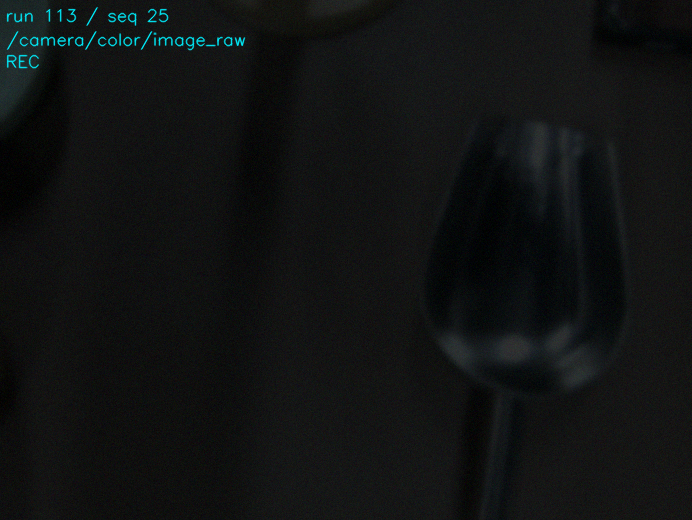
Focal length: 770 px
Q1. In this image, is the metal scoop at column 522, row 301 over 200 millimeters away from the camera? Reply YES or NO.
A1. YES

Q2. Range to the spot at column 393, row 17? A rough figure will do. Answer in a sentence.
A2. From the viewpoint of this photo, the spot at column 393, row 17 is 419 millimeters away.

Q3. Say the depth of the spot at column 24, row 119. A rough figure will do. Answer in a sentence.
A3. From the viewpoint of this photo, the spot at column 24, row 119 is 377 millimeters away.

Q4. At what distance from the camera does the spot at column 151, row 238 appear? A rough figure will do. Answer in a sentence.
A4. Relative to the camera, the spot at column 151, row 238 sits at a depth of 399 millimeters.

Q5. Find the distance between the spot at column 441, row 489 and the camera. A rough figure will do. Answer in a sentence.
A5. The camera sees the spot at column 441, row 489 at a depth of 387 millimeters.

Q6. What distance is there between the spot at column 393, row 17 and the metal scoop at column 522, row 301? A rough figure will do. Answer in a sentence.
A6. A straight line from the spot at column 393, row 17 to the metal scoop at column 522, row 301 would be 167 millimeters long.

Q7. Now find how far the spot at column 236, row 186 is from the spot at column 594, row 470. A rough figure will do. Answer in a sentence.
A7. The Euclidean distance from the spot at column 594, row 470 to the spot at column 236, row 186 measures 233 millimeters.

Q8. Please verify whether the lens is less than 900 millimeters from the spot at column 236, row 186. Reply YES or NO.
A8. YES

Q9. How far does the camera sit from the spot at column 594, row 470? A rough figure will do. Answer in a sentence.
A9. From the lens, the spot at column 594, row 470 is about 390 millimeters away.

